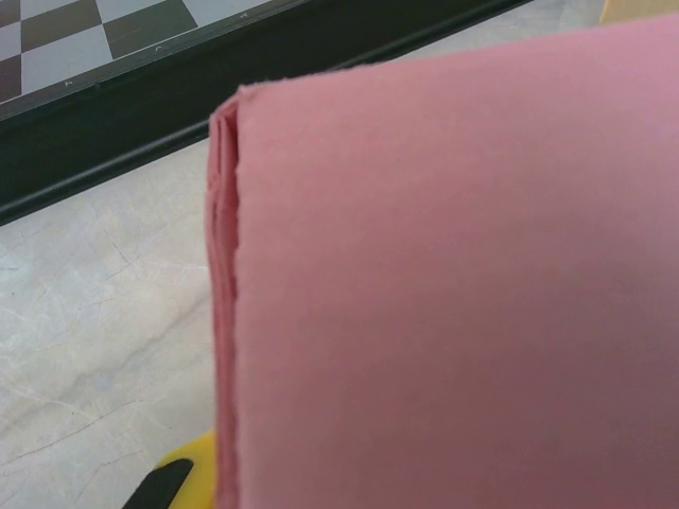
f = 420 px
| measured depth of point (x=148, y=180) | 8 inches |
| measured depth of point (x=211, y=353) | 5 inches |
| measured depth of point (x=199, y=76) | 7 inches |
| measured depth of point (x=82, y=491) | 5 inches |
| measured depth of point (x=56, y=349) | 6 inches |
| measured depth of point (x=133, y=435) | 5 inches |
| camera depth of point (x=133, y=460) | 5 inches |
